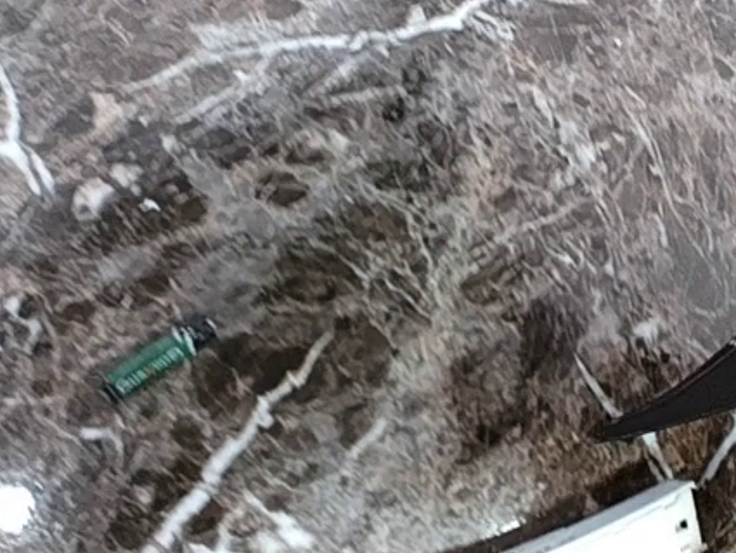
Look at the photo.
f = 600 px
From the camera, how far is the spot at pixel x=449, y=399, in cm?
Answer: roughly 20.7 centimetres
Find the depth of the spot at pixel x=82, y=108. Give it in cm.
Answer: roughly 20.4 centimetres
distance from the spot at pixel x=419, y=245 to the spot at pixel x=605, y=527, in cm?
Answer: roughly 12.3 centimetres
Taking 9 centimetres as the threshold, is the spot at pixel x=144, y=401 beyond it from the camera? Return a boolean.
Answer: true
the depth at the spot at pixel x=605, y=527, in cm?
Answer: roughly 18.3 centimetres
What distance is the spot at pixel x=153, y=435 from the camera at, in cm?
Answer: roughly 18.3 centimetres
